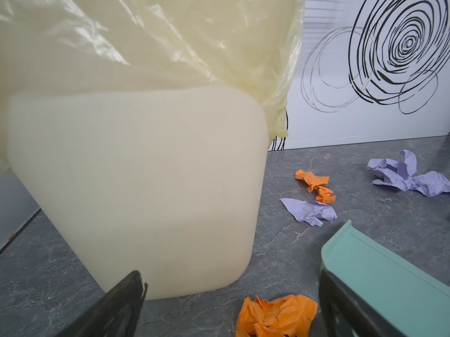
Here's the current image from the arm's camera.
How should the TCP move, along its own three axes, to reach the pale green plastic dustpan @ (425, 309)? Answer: 20.8 cm right, 12.5 cm down, 5.4 cm forward
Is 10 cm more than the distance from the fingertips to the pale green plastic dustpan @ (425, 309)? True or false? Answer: False
